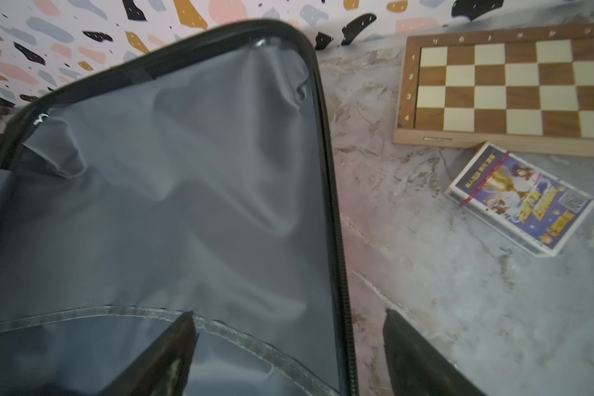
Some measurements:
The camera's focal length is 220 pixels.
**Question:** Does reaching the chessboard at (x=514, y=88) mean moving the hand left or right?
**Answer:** Pretty sure it's right.

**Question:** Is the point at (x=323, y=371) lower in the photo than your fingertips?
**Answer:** Yes.

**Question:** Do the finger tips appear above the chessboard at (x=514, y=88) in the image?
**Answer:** No.

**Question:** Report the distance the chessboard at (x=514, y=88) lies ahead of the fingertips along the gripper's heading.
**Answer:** Still 6.9in.

